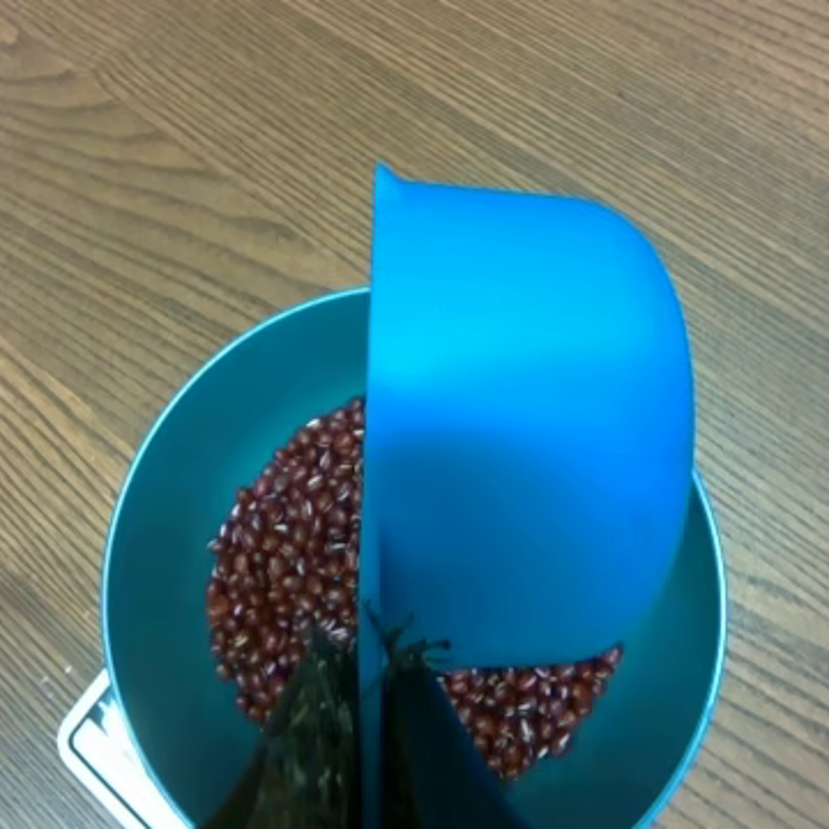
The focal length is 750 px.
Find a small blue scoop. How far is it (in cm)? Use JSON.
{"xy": [530, 353], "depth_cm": 10.0}
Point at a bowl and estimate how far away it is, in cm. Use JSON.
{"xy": [284, 371], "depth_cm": 24.2}
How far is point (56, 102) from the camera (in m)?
0.366
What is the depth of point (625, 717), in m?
0.220
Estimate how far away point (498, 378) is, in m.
0.098
